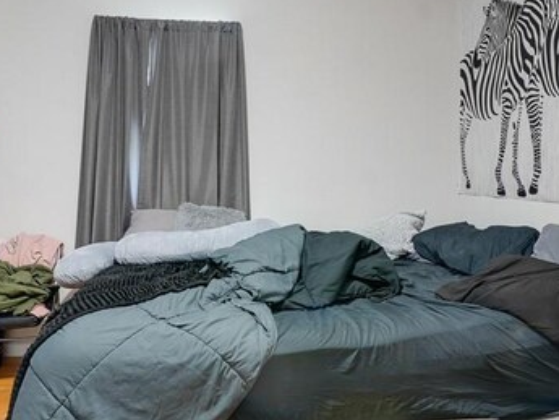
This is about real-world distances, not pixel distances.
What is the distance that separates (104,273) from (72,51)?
5.48 feet

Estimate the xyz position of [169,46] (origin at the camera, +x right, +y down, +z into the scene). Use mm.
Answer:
(-750, -1115, 2991)

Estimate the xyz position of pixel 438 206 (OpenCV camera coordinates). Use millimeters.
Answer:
(1153, -35, 3369)

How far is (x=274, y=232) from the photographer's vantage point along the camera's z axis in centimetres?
209

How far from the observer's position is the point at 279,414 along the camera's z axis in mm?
1462

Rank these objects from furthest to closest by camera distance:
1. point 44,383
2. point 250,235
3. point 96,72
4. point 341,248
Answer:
point 96,72 → point 250,235 → point 341,248 → point 44,383

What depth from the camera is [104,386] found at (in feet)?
4.37

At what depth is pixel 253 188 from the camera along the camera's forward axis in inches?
126

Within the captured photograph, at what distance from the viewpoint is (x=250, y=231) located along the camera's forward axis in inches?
94.2

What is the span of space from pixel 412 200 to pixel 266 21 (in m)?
1.65

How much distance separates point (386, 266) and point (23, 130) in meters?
2.51

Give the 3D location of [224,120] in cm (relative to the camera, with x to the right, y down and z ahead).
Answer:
(-38, -62, 307)

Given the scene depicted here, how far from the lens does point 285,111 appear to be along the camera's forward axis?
126 inches

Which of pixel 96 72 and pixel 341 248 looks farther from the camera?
pixel 96 72

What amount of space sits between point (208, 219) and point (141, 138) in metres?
0.75

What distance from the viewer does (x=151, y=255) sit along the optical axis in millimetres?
2311

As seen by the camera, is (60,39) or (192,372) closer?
(192,372)

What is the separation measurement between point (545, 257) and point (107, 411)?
1.86 m

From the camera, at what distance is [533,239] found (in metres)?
2.26

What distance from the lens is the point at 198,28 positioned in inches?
118

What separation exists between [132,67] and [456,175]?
7.77ft

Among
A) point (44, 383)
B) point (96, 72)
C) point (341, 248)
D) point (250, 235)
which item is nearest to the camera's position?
point (44, 383)
